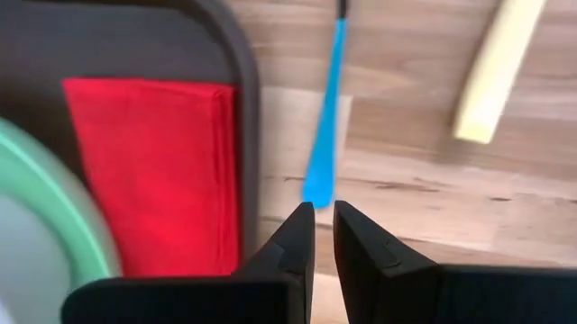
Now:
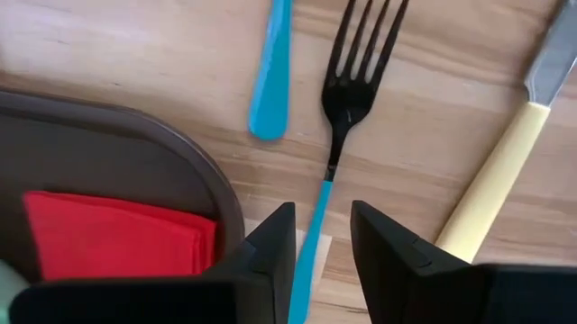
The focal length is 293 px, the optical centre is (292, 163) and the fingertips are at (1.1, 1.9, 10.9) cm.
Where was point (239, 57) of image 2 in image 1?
out of view
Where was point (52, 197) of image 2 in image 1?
[89, 84]
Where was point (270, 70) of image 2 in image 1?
out of view
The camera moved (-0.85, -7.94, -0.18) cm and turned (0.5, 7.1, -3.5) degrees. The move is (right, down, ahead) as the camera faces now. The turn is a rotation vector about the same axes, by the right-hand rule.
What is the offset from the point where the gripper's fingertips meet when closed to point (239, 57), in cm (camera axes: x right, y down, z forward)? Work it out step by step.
Same point in image 1: out of view, so can't triangulate
Depth by eye ≈ 14.5 cm
Right of the camera = (x − centre x) × depth ÷ focal length = (239 − 292) × 14.5 ÷ 293 = -2.6 cm
Down from the camera = (y − centre y) × depth ÷ focal length = (57 − 163) × 14.5 ÷ 293 = -5.2 cm
Offset = (right, down, depth) − fingertips = (-2.6, -5.2, 14.5) − (1.1, 1.9, 10.9) = (-3.7, -7.1, 3.6) cm
If I closed now, would that point be between the fingertips? no
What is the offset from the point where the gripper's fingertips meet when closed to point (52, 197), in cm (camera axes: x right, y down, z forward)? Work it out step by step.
Same point in image 1: (89, 84)
Lens distortion: small
Without the rotation = (89, 84) rotated by (-0.5, -7.1, 3.5) degrees = (37, 64)
Shift in y = 64 − 197 = -133 px
Pixels from centre = 64 − 163 = -99 px
Depth = (focal length × move down − pixels from centre × move ahead) ÷ shift = (293 × (-7.94) − (-99) × (-0.18)) ÷ (-133) = (-2326.42 − 17.82) ÷ (-133) = -2344.24 ÷ (-133) = 17.6 cm
Right of the camera ≈ -14.6 cm
Down from the camera ≈ 2.1 cm
Offset = (right, down, depth) − fingertips = (-14.6, 2.1, 17.6) − (1.1, 1.9, 10.9) = (-15.7, 0.2, 6.7) cm
If I closed now, would that point be between the fingertips? no
